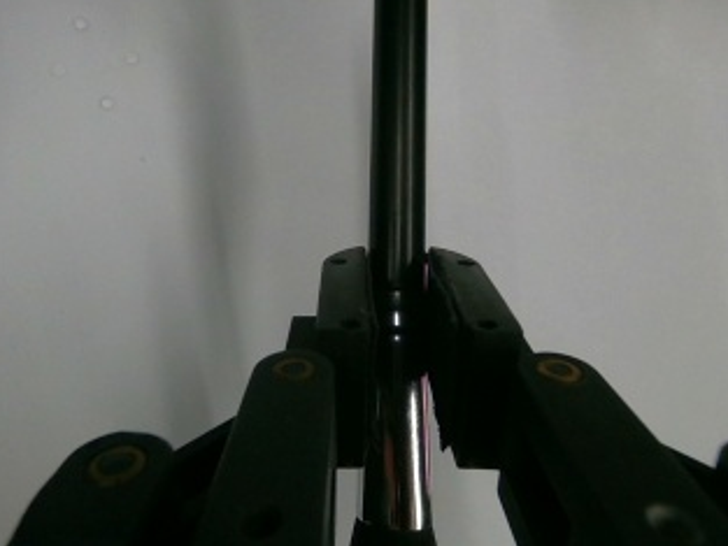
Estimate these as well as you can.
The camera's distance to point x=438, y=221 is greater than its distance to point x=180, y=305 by 34 millimetres.
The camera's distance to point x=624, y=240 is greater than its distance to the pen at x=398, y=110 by 130 millimetres.
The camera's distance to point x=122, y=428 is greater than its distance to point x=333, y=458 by 84 millimetres.
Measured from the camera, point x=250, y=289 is 157 millimetres away.
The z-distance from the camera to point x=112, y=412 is 142 millimetres.
